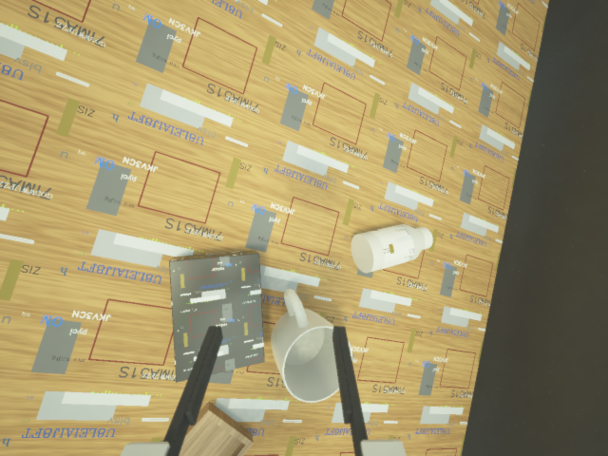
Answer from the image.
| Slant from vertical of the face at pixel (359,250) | 0° |
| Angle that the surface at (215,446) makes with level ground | 0° |
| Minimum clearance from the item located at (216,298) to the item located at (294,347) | 0.5 in |
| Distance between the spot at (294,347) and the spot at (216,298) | 4.7 in |
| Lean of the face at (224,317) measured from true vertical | 90° |
